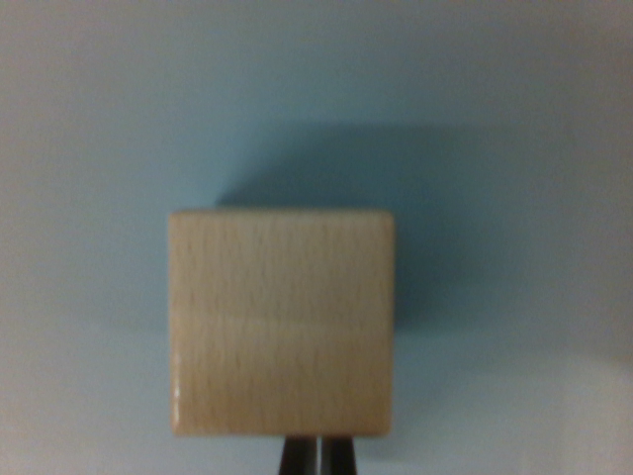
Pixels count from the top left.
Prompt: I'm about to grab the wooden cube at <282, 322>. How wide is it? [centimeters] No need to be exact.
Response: 4 centimeters

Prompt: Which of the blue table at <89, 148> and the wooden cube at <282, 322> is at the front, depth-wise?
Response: the wooden cube

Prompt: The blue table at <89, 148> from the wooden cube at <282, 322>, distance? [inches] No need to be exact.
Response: 3 inches

